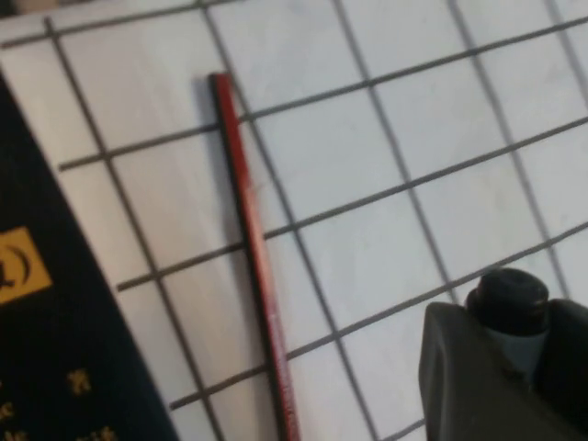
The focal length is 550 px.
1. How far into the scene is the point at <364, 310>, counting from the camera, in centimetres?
The depth is 28.8 cm.
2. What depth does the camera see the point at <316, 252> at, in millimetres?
Depth: 281 mm.
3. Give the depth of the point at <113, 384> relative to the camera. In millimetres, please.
119 mm, roughly.
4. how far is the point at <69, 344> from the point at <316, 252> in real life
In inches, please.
Estimated: 6.9 in.
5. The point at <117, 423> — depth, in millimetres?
Roughly 119 mm.
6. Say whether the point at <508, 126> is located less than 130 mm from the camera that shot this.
Nope
